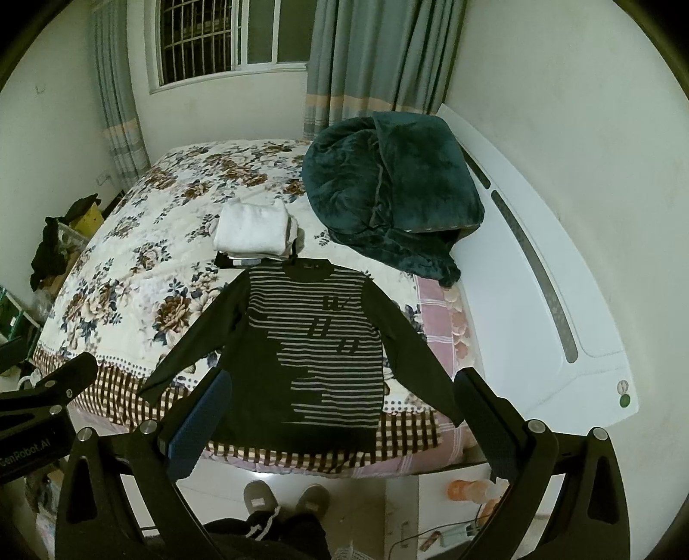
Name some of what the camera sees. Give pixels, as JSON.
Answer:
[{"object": "white headboard", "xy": [538, 276]}]

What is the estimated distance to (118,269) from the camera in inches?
29.75

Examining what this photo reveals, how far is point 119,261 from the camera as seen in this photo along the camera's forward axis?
0.774 meters
